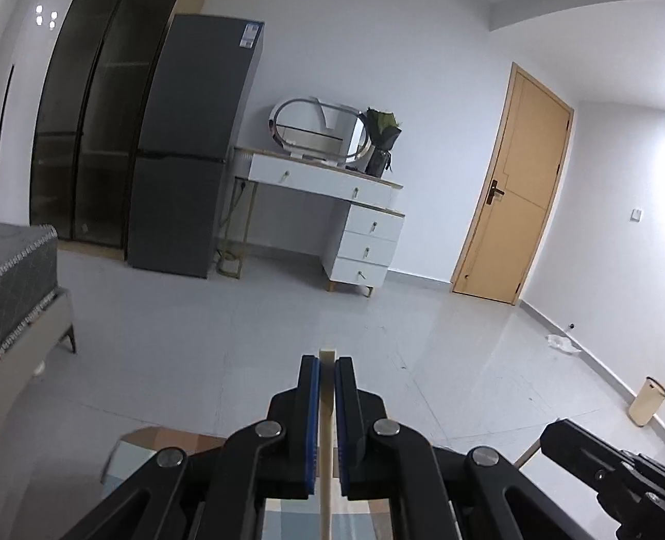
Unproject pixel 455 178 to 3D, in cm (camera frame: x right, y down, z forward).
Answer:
(96.2, -72.6, 228.7)

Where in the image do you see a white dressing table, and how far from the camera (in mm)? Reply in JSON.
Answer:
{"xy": [357, 217], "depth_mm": 1760}

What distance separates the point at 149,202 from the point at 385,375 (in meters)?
1.419

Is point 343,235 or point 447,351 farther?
point 343,235

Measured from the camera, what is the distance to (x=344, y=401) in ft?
0.289

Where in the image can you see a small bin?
(648,400)

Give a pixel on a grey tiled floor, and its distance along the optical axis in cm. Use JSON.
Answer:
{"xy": [274, 330], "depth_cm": 138.4}

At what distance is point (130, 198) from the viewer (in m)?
1.385

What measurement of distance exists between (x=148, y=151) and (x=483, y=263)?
2686mm

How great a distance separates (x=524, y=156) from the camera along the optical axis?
2322mm

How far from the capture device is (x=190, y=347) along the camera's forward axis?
43.32 inches

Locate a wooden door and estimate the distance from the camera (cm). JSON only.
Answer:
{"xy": [511, 186], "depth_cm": 241.1}

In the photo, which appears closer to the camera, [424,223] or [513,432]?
[513,432]

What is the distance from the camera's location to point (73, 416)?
23.69 inches

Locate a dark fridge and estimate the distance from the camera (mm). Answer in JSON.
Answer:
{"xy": [192, 145], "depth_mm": 1364}

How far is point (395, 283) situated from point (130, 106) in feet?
7.199

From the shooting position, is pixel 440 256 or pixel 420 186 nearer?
pixel 420 186

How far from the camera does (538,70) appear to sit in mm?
2022

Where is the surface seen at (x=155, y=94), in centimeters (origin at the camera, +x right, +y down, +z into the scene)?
(-86.2, -88.5, 121.3)

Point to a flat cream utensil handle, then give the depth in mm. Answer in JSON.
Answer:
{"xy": [327, 433], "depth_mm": 111}

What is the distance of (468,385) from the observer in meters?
1.345

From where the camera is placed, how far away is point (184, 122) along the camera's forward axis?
1309 mm

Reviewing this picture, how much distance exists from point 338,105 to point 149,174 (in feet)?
4.093
